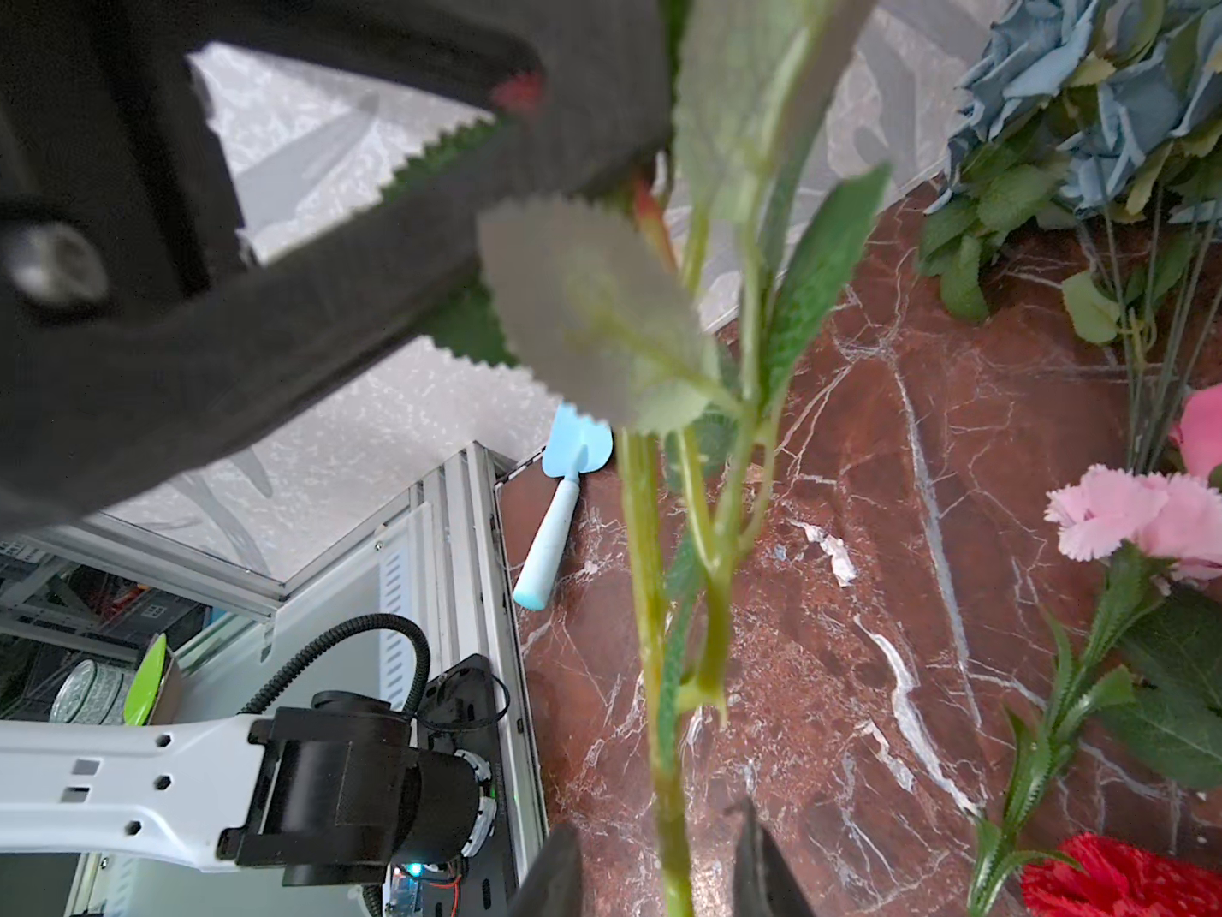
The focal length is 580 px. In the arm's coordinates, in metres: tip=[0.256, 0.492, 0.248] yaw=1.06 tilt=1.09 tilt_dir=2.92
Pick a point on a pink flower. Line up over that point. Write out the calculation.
Pink flower: at (1171, 515)
Where the gripper would land: (895, 881)
Gap right in the picture ≈ 0.132 m
Gap up in the picture ≈ 0.107 m
Picture right, in the arm's axes = (cos(yaw), sin(yaw)) = (cos(1.06), sin(1.06)) = (0.489, 0.872)
Picture up, in the arm's axes = (-sin(yaw), cos(yaw)) = (-0.872, 0.489)
Move = gap right * picture right + gap up * picture up = 0.132 * (0.489, 0.872) + 0.107 * (-0.872, 0.489) = (-0.029, 0.167) m
Goal = tip + move = (0.256, 0.492) + (-0.029, 0.167) = (0.227, 0.659) m
Distance to move = sqrt((-0.029)^2 + 0.167^2) = 0.169 m
Lined up before moving (within 0.02 m)? 0.169 >= 0.02, so no
